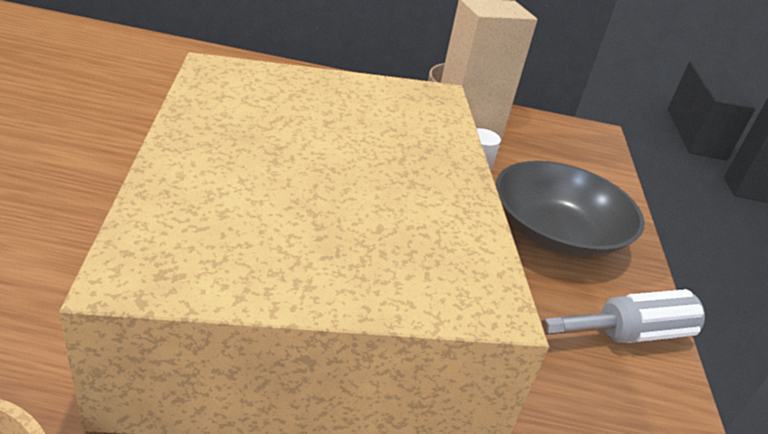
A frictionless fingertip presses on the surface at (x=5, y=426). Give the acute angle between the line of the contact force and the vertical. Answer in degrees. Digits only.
80

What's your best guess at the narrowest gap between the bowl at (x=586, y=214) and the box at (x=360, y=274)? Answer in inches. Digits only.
1.0

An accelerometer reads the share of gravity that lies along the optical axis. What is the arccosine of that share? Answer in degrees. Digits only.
54

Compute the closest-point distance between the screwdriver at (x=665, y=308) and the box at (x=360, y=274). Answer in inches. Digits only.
1.3

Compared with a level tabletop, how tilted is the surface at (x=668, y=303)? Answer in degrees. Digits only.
7

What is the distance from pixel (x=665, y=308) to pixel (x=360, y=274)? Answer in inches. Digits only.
7.4

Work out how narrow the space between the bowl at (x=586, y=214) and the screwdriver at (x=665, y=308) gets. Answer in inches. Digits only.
1.3

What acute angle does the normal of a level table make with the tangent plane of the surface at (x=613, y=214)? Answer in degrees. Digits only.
41

